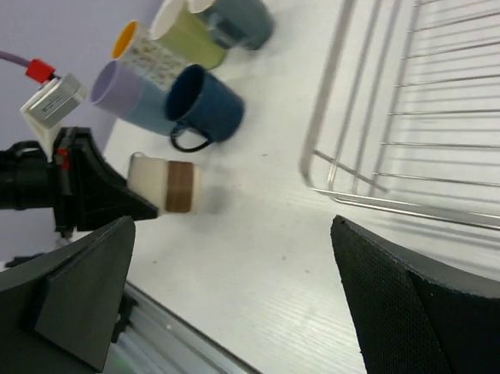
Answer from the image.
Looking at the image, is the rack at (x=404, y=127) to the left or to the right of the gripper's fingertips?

right

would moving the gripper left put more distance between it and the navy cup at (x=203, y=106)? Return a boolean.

false

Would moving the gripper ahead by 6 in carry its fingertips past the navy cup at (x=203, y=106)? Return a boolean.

false

